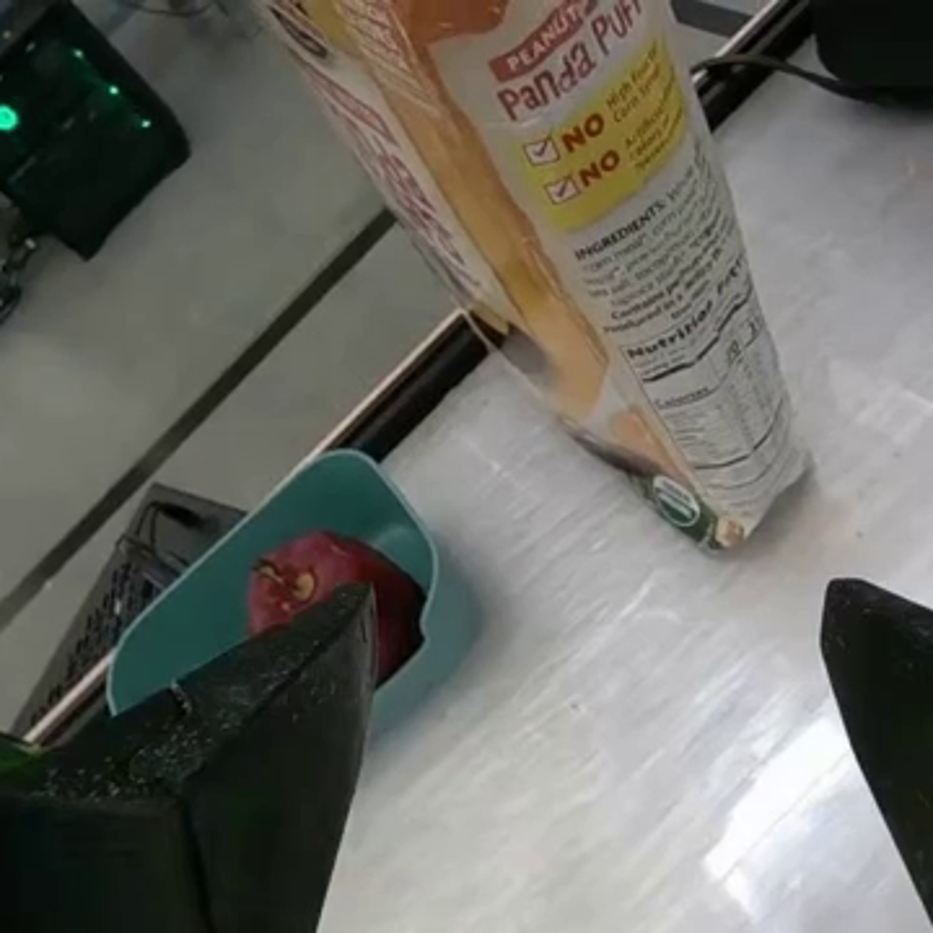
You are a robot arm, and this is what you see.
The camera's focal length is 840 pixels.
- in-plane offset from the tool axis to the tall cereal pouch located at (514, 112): left by 13 millimeters, up by 66 millimeters
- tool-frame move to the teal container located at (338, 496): left by 97 millimeters, down by 85 millimeters, forward by 262 millimeters
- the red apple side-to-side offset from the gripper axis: left by 90 millimeters
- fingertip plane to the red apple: 196 millimeters
